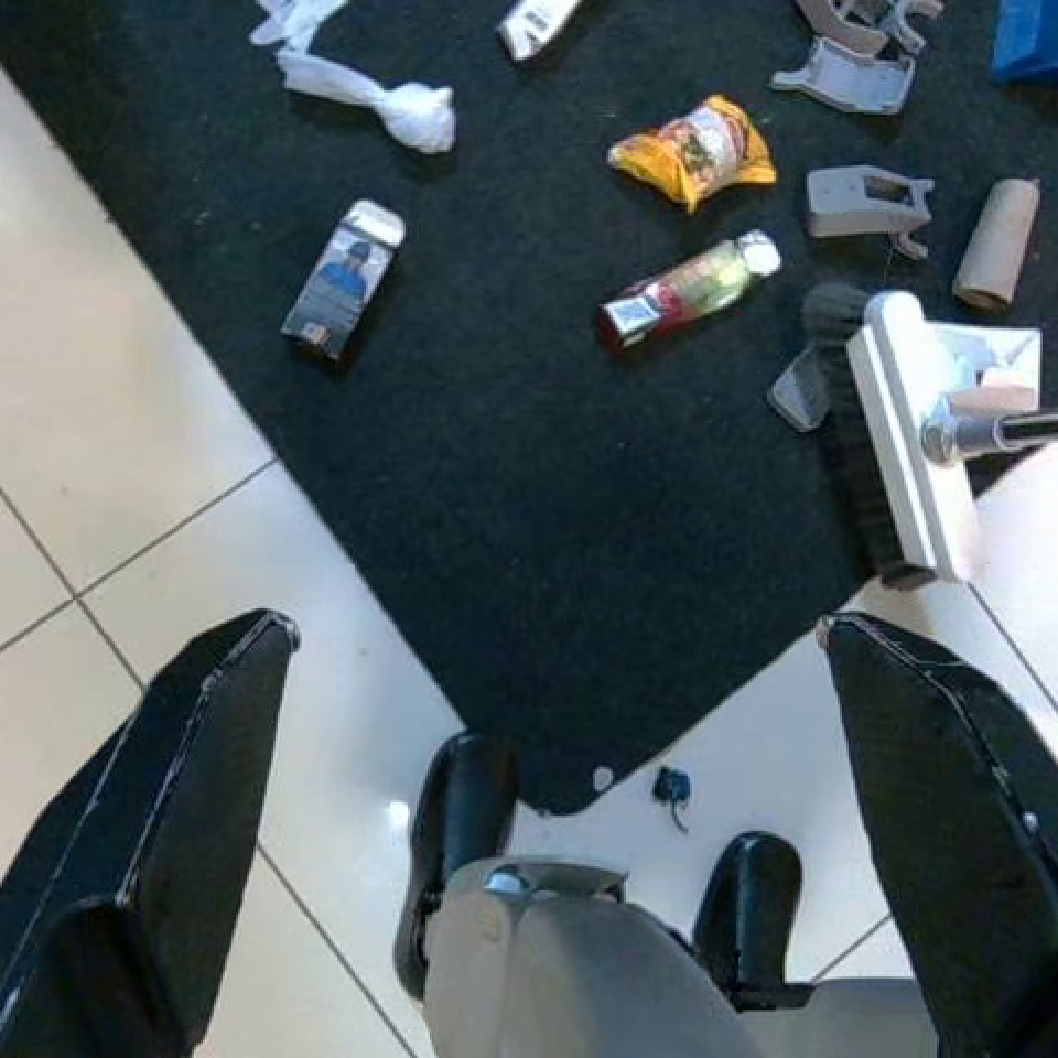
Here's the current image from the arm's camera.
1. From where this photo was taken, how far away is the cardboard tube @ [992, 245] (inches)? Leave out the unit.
28.9
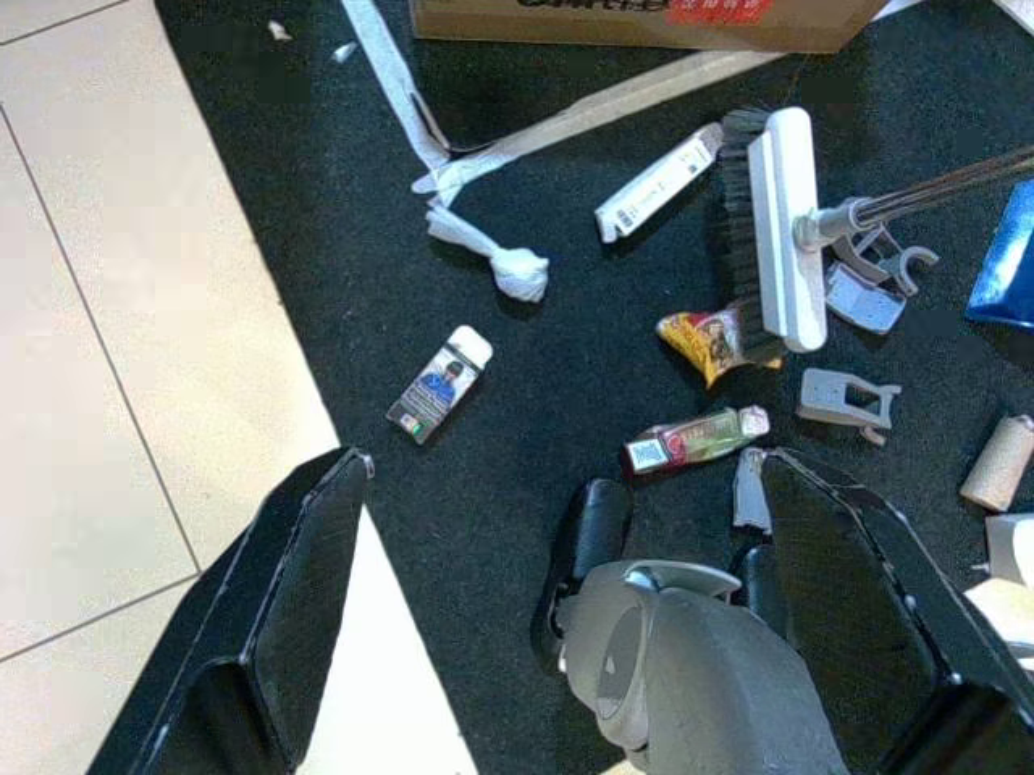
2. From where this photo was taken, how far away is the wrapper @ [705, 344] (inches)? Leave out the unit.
26.0
